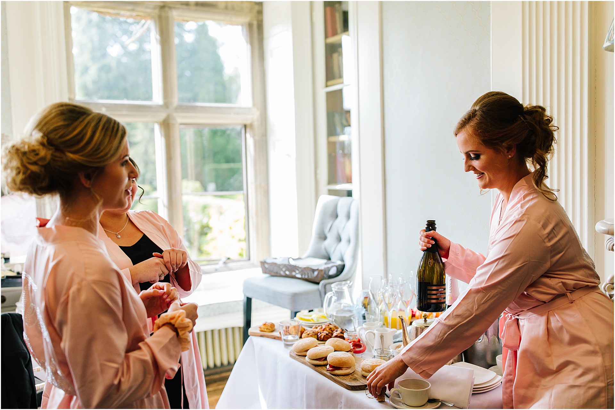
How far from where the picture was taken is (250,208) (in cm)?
468

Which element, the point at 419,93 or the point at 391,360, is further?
the point at 419,93

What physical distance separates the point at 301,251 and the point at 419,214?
5.06 feet

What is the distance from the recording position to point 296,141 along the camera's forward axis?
425 centimetres

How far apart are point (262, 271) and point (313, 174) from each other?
1.01m

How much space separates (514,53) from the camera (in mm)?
2338

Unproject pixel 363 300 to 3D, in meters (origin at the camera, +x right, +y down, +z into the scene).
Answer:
(0.26, 0.44, 2.26)

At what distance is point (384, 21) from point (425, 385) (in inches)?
98.5

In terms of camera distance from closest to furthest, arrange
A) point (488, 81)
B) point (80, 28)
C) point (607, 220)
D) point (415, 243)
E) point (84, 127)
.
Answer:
point (84, 127)
point (607, 220)
point (488, 81)
point (415, 243)
point (80, 28)

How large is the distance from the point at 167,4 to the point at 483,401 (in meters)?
3.99

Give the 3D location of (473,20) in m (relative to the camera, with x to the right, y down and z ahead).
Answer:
(0.89, -1.00, 2.62)

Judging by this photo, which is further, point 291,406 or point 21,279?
point 21,279

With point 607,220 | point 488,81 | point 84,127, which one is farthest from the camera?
point 488,81

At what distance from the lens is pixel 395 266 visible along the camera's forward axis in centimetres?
327

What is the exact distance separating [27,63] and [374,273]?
115 inches

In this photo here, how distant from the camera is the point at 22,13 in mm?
3488

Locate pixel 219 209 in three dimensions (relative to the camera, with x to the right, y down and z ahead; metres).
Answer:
(-0.83, 0.04, 4.59)

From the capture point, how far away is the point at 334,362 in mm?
1679

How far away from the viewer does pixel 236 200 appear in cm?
466

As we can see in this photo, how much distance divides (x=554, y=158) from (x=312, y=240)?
205 cm

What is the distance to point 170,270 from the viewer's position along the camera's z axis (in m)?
1.62

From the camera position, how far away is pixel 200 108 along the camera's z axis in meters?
4.39

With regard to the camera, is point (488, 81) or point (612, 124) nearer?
point (612, 124)
